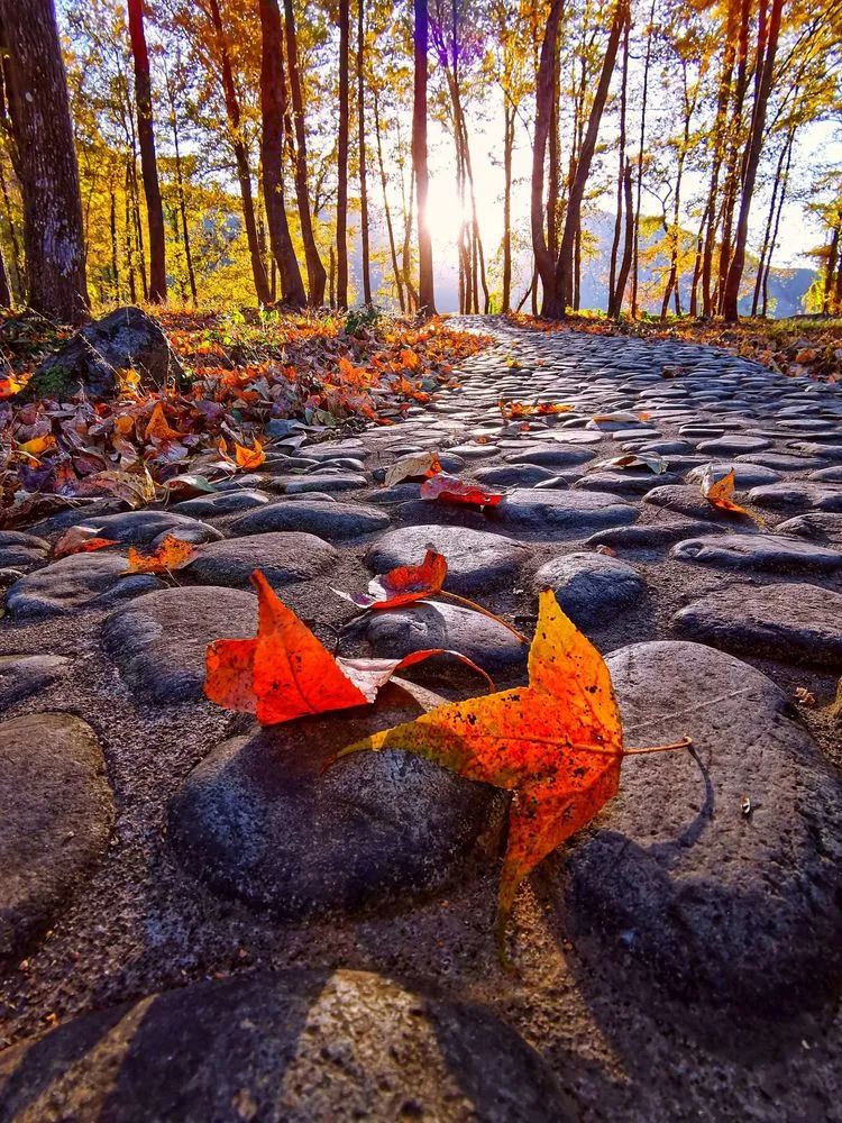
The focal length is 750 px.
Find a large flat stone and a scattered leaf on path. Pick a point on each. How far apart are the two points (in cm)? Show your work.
Large flat stone: pixel (328, 815), depth ≈ 21.7 cm
Scattered leaf on path: pixel (294, 668), depth ≈ 23.2 cm
Offset in the image plane ≈ 4.2 cm
Depth offset = 23.2 - 21.7 = 1.5 cm
Straight-line distance = √(offset in the image plane² + depth offset²) = √(4.2² + 1.5²) = 4.5 cm
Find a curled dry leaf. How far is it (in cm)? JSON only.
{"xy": [530, 745], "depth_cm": 20.7}
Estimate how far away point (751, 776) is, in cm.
22.8
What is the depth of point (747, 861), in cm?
20.0
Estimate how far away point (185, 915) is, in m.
0.20
